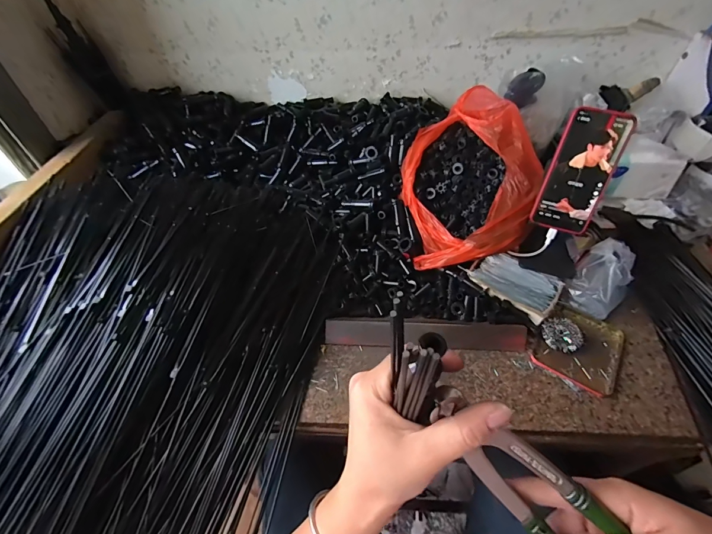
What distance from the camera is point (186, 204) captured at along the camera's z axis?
52.5 cm

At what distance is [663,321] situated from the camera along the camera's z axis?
0.50 metres

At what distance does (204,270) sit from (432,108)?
57.2 centimetres

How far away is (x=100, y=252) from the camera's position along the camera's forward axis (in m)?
0.49

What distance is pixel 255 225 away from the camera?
20.76 inches

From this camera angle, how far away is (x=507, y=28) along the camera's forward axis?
671 mm

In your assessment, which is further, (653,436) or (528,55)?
(528,55)

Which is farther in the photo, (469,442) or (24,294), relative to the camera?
(24,294)

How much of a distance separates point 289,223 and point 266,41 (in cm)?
40.4

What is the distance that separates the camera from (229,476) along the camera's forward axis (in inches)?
15.56

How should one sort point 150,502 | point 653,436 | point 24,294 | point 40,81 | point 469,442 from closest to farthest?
point 469,442
point 150,502
point 653,436
point 24,294
point 40,81

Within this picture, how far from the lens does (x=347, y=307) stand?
523 millimetres

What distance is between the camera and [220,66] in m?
0.73

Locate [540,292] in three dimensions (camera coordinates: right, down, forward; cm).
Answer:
(28.1, 3.8, 52.0)

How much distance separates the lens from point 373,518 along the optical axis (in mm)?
210

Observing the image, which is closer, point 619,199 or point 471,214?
point 471,214

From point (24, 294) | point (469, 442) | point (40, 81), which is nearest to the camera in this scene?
point (469, 442)

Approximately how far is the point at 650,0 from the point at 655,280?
53.9 cm

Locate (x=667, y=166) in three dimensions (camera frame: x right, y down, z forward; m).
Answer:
(0.573, -0.185, 0.628)

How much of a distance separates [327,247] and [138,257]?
273mm

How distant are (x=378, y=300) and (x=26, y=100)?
701mm

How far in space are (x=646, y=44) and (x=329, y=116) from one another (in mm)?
662

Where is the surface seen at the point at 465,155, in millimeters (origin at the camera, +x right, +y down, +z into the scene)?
(194, -197, 601)
